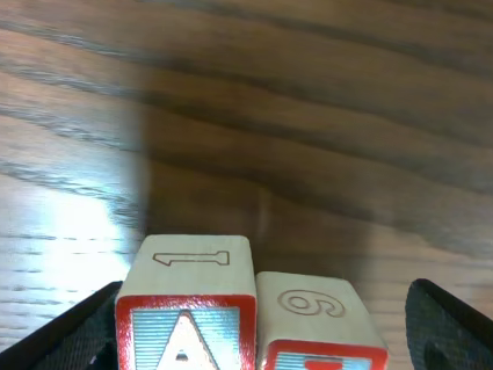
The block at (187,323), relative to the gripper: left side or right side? left
